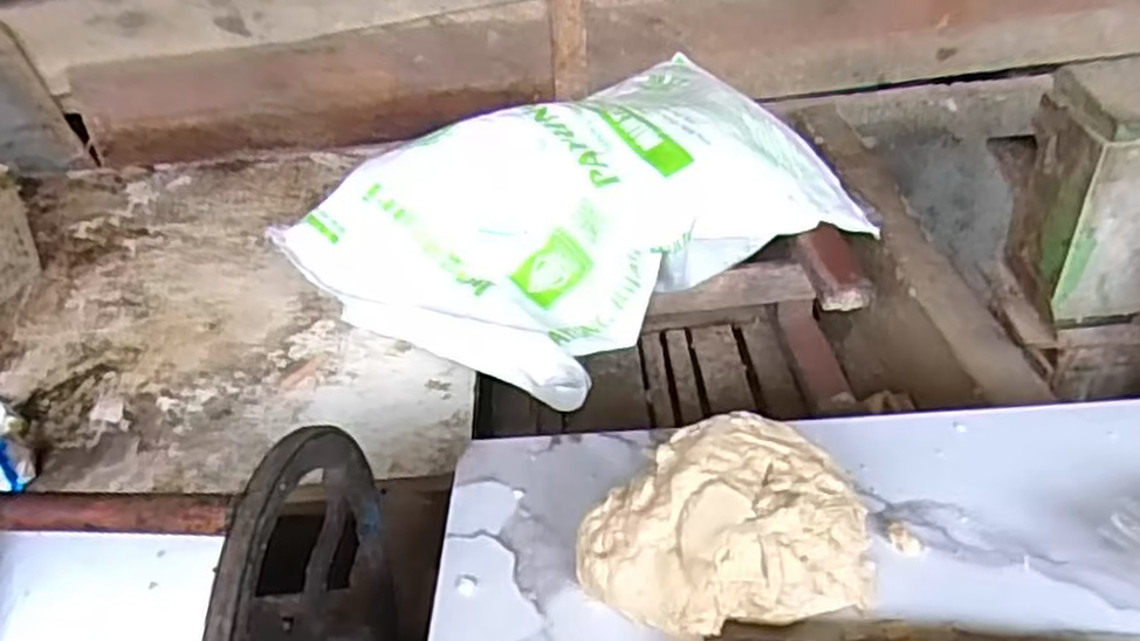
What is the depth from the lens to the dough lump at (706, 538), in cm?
51.5
